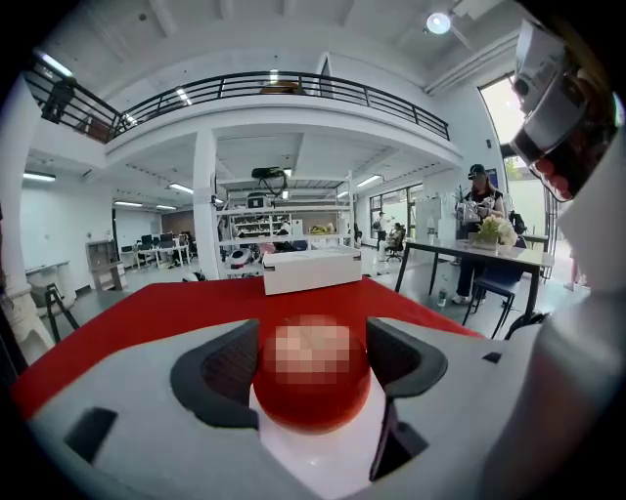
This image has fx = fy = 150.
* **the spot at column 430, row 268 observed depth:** 2.6 metres.
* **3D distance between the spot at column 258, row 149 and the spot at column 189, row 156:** 1.5 metres.
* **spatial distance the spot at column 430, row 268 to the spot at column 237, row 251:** 3.7 metres.
